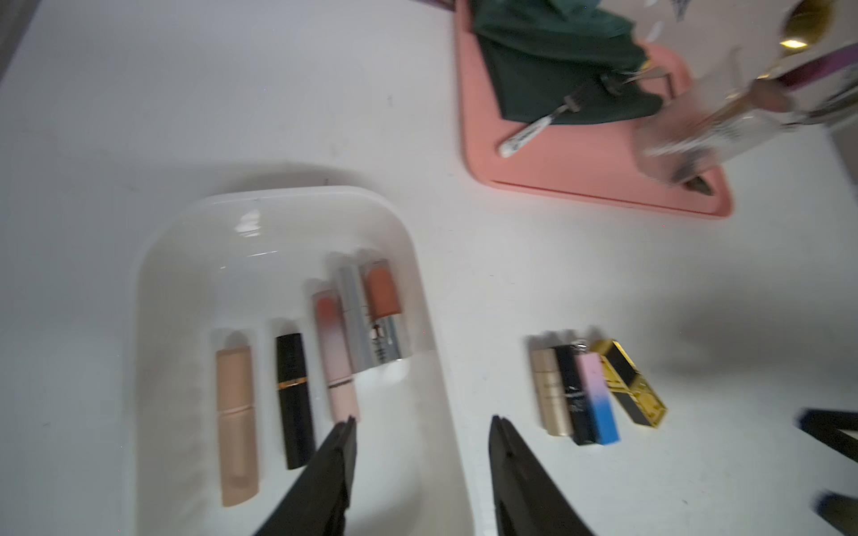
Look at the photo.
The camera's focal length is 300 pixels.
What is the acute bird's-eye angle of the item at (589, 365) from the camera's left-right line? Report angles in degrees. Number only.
81
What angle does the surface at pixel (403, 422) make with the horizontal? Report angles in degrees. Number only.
1
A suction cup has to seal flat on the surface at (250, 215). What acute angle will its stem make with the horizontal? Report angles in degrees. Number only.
10
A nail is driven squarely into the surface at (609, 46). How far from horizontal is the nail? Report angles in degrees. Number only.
80
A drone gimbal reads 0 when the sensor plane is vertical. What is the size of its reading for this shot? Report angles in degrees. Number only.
67
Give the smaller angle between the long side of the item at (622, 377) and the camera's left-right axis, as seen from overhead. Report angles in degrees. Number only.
53
